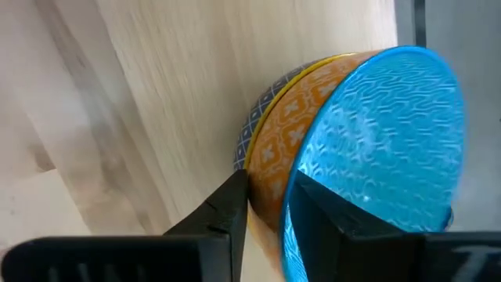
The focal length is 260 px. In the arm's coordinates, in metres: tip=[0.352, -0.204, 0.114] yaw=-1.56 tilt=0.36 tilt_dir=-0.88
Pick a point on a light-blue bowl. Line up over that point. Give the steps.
Light-blue bowl: at (376, 149)
Spot straight below the gripper: (237, 155)
Error right in the picture ≈ 0.077 m
Error up in the picture ≈ 0.007 m
Picture right, in the arm's axes = (cos(yaw), sin(yaw)) = (cos(-1.56), sin(-1.56)) = (0.011, -1.000)
Picture up, in the arm's axes = (-sin(yaw), cos(yaw)) = (1.000, 0.011)
Move = error right * picture right + error up * picture up = 0.077 * (0.011, -1.000) + 0.007 * (1.000, 0.011) = (0.008, -0.077) m
Target = tip + move = (0.352, -0.204) + (0.008, -0.077) = (0.360, -0.281) m
Length of the move = sqrt(0.008^2 + (-0.077)^2) = 0.077 m
Lined up before the move (within 0.02 m)? 0.077 >= 0.02, so no
